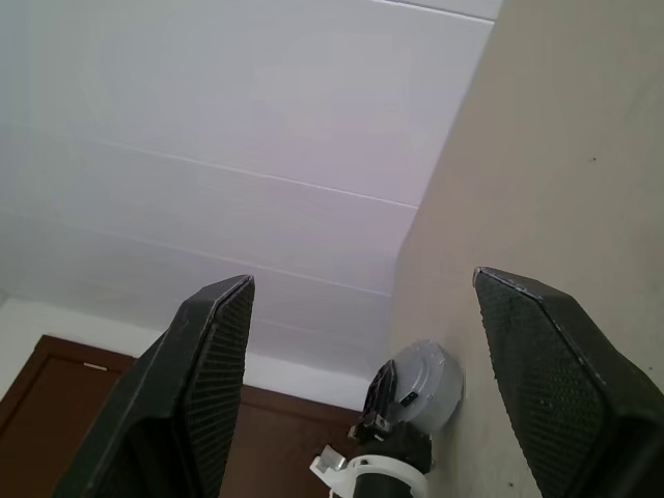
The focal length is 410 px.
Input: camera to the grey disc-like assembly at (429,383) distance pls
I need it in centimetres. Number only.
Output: 34.6
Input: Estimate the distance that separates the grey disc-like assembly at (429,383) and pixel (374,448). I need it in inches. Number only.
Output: 2.7
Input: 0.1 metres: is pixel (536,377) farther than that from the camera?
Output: No.
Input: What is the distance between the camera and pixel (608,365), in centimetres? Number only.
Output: 6.2
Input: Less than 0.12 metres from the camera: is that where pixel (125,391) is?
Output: Yes.
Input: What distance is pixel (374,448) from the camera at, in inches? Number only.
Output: 12.8
